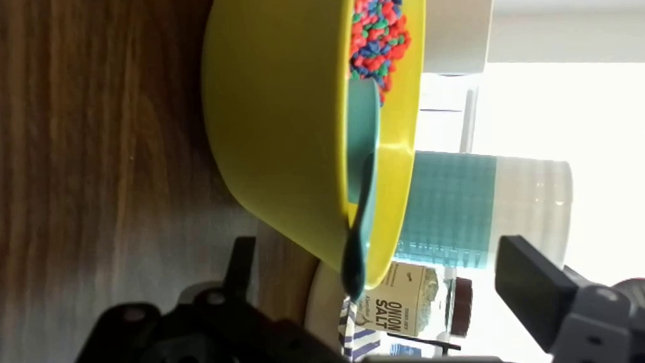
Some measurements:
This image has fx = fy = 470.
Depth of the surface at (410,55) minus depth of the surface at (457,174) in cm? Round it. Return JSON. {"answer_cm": -23}
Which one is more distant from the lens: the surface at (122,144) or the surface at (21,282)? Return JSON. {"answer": "surface at (122,144)"}
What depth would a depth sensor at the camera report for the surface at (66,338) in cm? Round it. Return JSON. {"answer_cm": 13}
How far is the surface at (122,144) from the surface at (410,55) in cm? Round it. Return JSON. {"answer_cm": 20}
